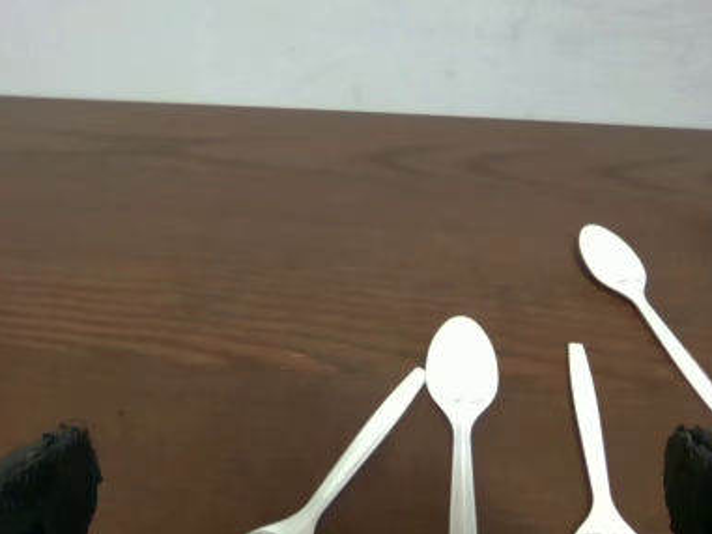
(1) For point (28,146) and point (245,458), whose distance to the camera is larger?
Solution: point (28,146)
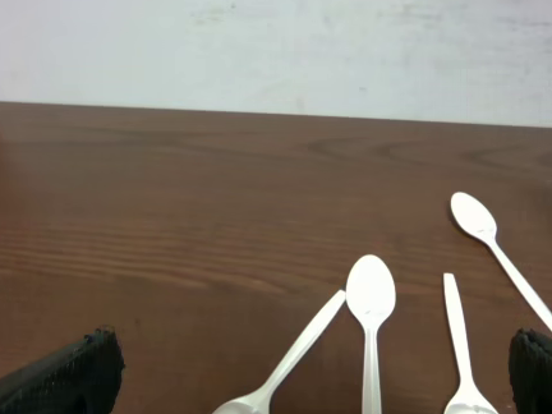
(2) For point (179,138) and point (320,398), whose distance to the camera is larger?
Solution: point (179,138)
